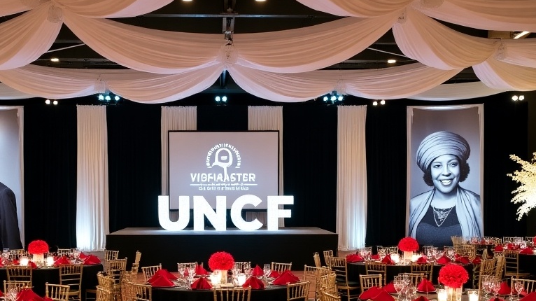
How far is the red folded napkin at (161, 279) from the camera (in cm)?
778.5
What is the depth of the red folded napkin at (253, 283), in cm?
764.5
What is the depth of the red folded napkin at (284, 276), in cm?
798.0
